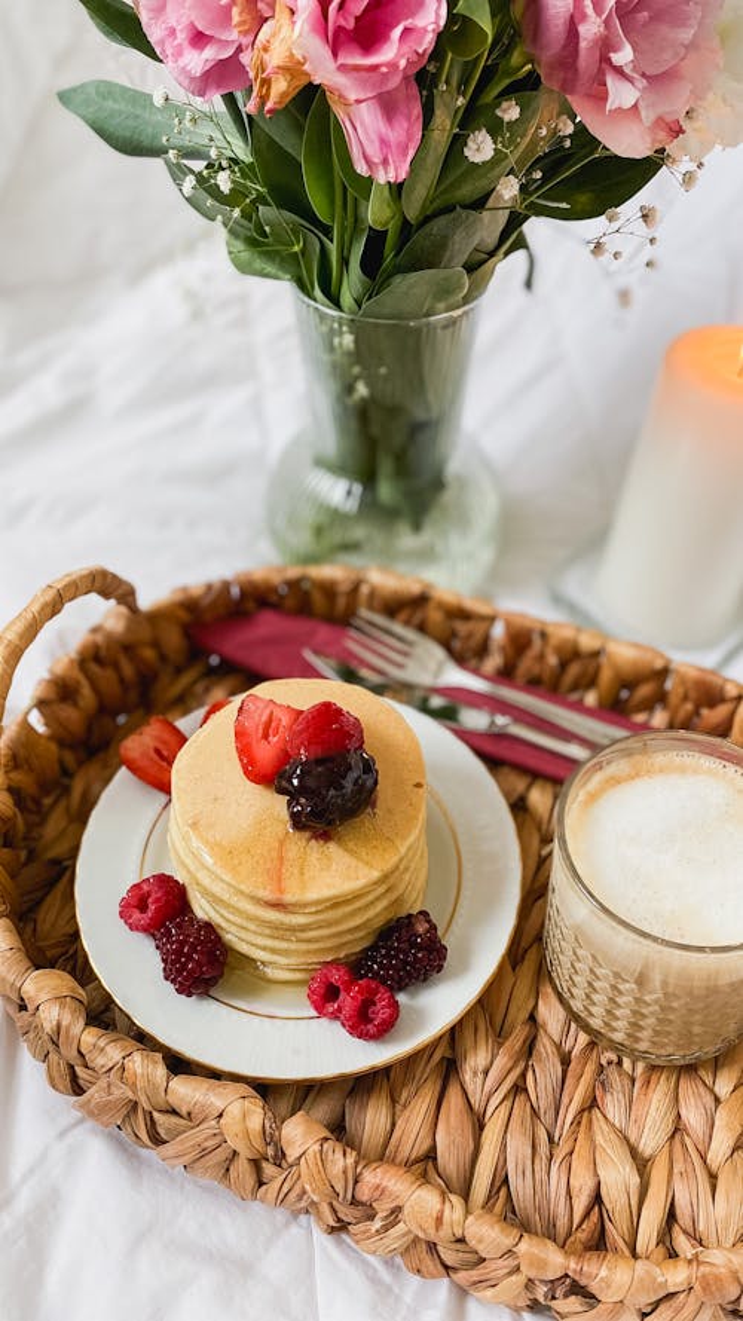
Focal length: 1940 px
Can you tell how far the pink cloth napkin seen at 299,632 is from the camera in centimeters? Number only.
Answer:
93
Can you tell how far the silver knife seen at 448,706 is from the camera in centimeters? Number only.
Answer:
91
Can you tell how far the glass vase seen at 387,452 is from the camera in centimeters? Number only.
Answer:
95
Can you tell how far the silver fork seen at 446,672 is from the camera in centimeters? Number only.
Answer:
92
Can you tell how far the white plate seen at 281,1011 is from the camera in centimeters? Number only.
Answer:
78
